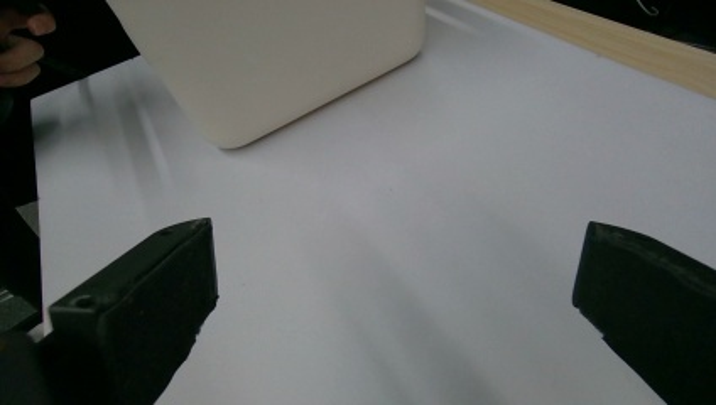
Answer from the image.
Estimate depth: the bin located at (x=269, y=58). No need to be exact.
0.29 m
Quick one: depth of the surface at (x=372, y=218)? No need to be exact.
0.26 m
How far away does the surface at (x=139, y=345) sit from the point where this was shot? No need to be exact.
0.06 m
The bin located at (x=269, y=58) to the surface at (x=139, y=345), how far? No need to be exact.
0.26 m
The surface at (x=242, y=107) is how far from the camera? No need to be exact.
0.30 m
